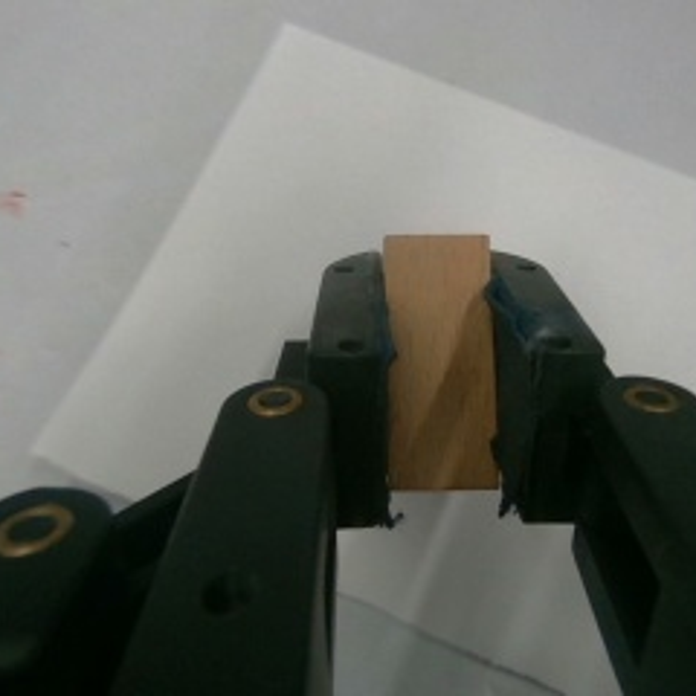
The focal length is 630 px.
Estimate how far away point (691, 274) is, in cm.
12.7
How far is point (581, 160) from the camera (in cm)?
13.2
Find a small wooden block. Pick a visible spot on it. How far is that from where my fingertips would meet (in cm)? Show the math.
Where the fingertips would meet: at (425, 321), depth ≈ 10.8 cm
Small wooden block: at (436, 268), depth ≈ 9.8 cm
Forward = object depth - fingertip depth = 9.8 - 10.8 = -1.0 cm
Right of the fingertips ≈ 0.1 cm
Down from the fingertips ≈ -0.8 cm
Straight-line distance = √(forward² + right² + down²) = √((-1.0)² + 0.1² + (-0.8)²) = 1.3 cm
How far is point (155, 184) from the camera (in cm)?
13.3
